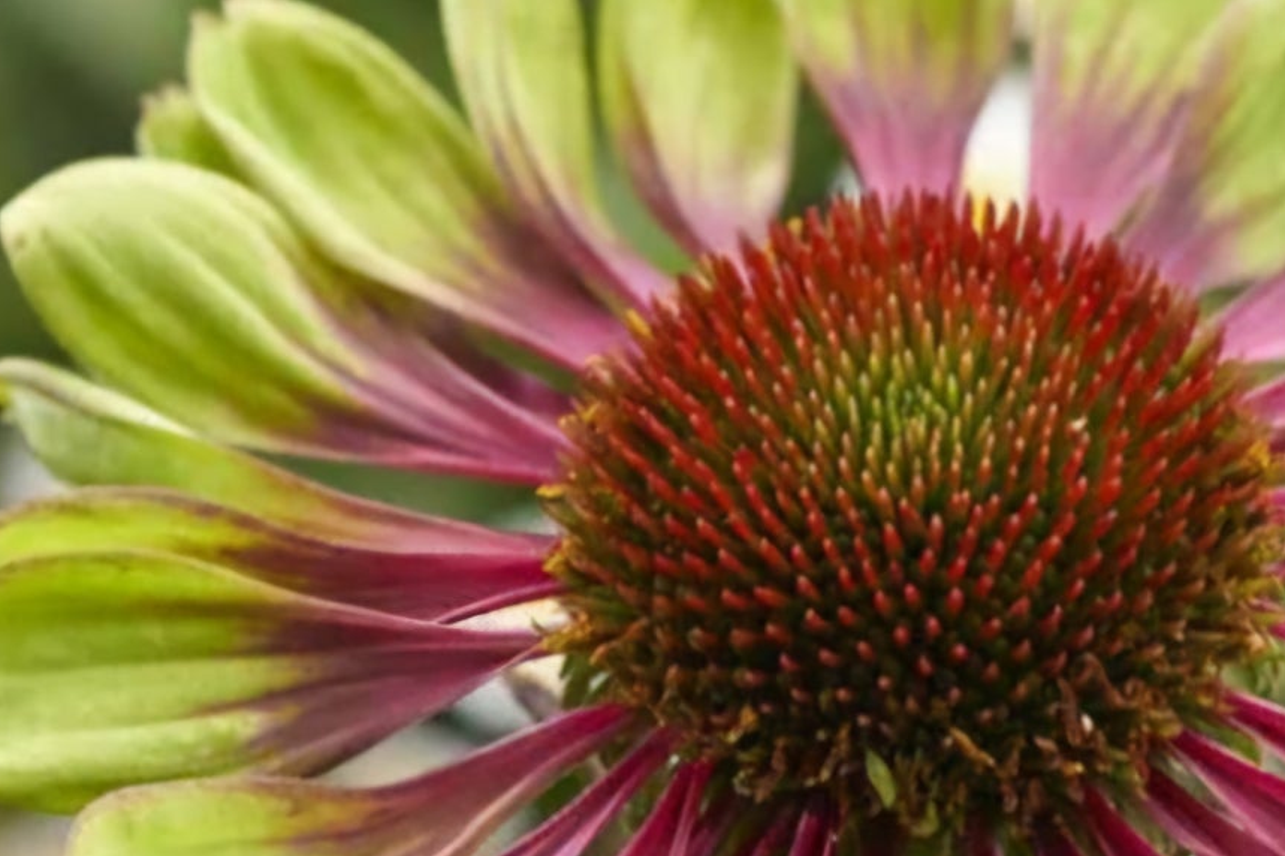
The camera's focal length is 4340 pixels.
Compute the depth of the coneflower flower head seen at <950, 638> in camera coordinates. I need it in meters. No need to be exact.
0.18 m
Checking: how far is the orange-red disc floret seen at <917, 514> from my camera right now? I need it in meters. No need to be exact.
0.18 m
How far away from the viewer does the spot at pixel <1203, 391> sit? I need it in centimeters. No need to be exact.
19 cm
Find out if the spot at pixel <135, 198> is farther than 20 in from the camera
nope
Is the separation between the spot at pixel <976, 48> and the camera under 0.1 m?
nope
